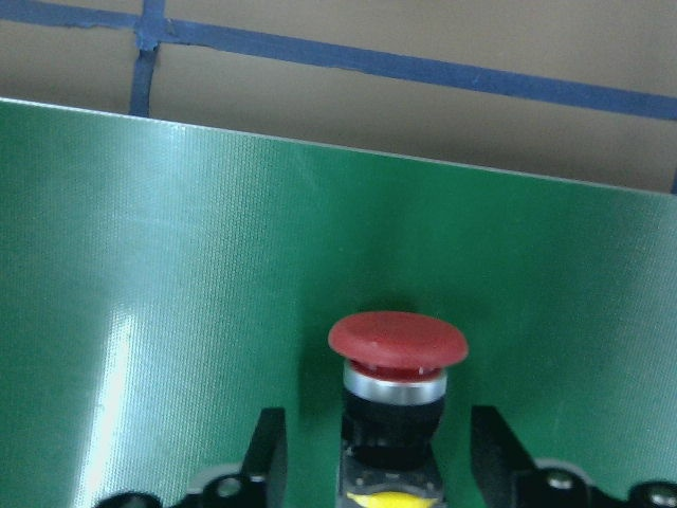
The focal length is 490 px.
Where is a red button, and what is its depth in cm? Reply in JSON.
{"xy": [397, 341], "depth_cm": 14.1}
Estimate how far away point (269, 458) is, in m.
0.125
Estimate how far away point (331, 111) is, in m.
0.216
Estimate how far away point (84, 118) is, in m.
0.153
